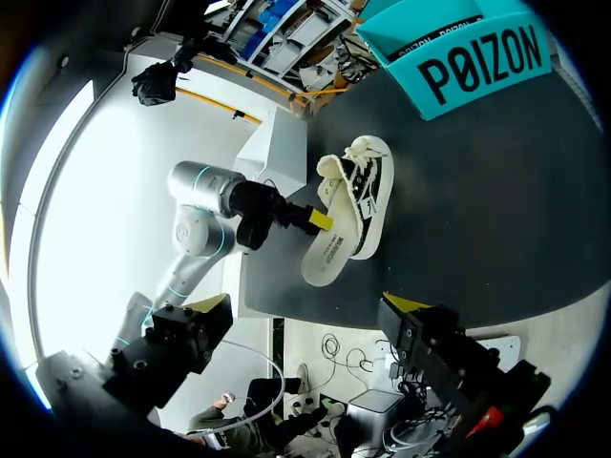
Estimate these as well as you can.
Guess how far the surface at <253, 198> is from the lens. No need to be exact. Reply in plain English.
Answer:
34 cm.
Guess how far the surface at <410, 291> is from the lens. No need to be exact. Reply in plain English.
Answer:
29 cm.
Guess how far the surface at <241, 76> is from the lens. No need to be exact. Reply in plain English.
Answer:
176 cm.
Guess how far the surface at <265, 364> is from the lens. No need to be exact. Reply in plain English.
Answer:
161 cm.
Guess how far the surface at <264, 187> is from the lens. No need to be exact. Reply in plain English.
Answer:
34 cm.
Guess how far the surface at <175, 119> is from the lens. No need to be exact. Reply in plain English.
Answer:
143 cm.
